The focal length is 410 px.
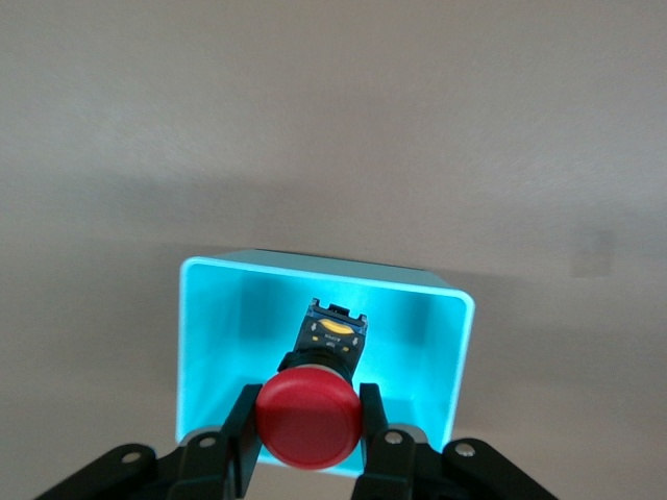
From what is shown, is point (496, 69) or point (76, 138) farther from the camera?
point (76, 138)

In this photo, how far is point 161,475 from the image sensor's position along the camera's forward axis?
108 mm

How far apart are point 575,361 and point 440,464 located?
7.75 inches

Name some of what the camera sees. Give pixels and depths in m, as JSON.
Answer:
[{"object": "blue bin", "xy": [450, 365], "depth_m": 0.206}]

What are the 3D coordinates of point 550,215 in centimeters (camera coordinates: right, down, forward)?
(13.1, -2.4, 24.5)

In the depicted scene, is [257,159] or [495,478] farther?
[257,159]

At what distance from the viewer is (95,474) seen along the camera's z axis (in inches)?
3.94

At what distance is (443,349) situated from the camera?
0.220 meters

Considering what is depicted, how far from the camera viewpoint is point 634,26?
0.223 m

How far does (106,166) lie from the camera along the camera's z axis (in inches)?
10.35

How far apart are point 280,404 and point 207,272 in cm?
10.3

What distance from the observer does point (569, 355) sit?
260 mm

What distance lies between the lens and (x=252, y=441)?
0.462ft

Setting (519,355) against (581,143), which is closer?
(581,143)

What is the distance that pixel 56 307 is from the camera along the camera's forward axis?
285 millimetres

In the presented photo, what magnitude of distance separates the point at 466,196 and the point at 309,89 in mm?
116

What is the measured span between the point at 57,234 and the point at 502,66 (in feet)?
1.004

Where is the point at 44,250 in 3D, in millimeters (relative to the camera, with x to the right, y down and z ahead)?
(-203, -3, 278)
